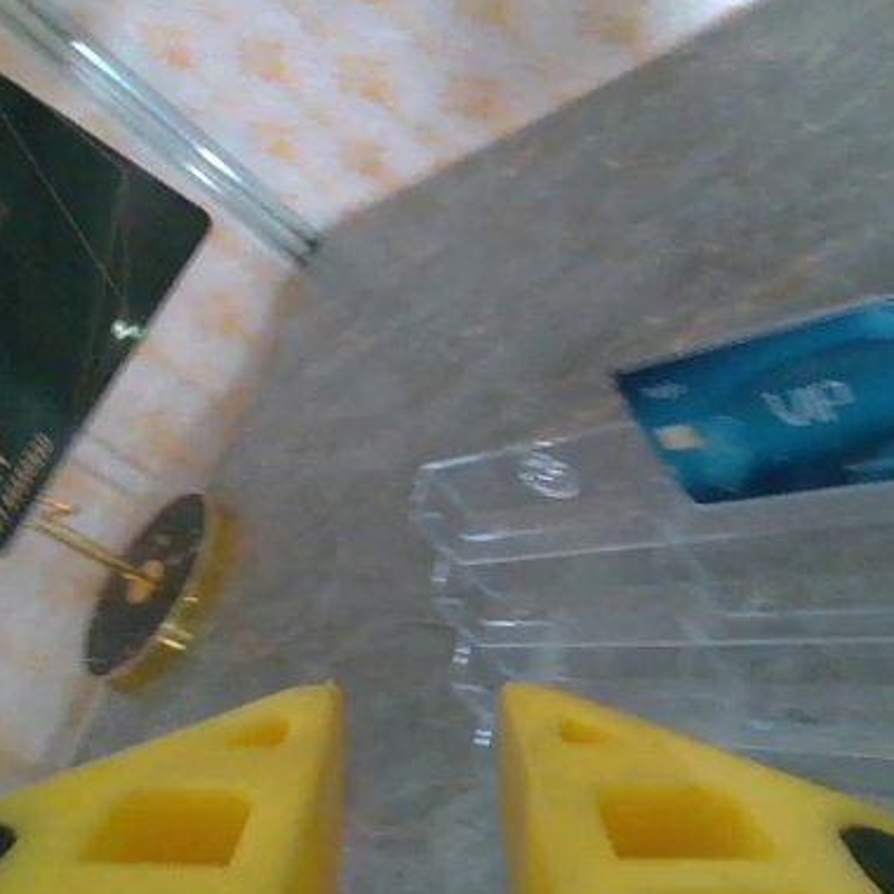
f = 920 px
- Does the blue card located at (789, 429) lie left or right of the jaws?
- right
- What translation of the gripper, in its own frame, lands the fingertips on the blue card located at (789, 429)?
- right 10.3 centimetres; down 5.2 centimetres; forward 15.8 centimetres
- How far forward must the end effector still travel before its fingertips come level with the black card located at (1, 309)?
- ~8.8 centimetres
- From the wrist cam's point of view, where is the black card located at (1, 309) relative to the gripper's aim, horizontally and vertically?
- left 7.7 centimetres; up 1.1 centimetres
